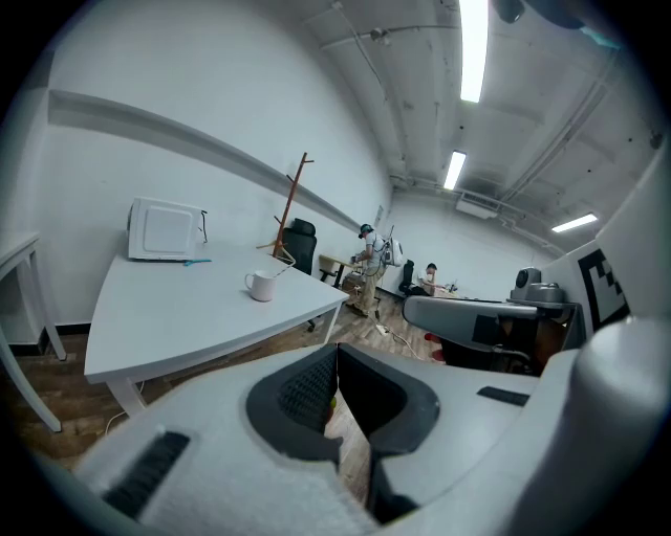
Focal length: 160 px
Question: Locate the cup and estimate the distance from the camera (meters). Answer 'can't see it' if you can't see it.
Answer: (260, 286), 0.50 meters

Question: Which is nearer to us in this shot, pixel (262, 232) or pixel (446, 306)?
Answer: pixel (446, 306)

